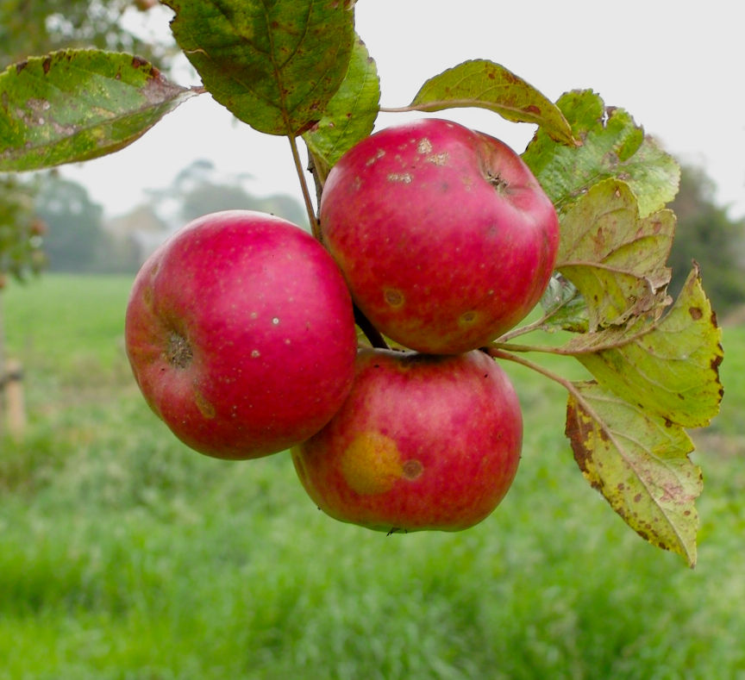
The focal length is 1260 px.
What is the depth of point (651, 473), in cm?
37.9
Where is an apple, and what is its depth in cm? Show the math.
Position in the image: (241, 334)
Edge pixels: (222, 212), (261, 455)
Size in the image = sqrt((261 - 222)^2 + (455 - 212)^2) = 246 px
Real size ≈ 6.8 cm
Distance = focal length * real size / size in the image = 1260 * 6.8 / 246 = 34.8 cm
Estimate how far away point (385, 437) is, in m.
0.371
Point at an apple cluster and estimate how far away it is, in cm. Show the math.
Position in the image: (301, 343)
Edge pixels: (166, 422), (556, 229)
Size in the image = sqrt((556 - 166)^2 + (422 - 229)^2) = 435 px
Real size ≈ 12.2 cm
Distance = focal length * real size / size in the image = 1260 * 12.2 / 435 = 35.3 cm
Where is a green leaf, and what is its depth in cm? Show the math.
Position in the image: (636, 465)
Edge pixels: (574, 384), (695, 562)
Size in the image = sqrt((695 - 574)^2 + (562 - 384)^2) = 215 px
Real size ≈ 6.5 cm
Distance = focal length * real size / size in the image = 1260 * 6.5 / 215 = 38.1 cm
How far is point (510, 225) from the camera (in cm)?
34.9
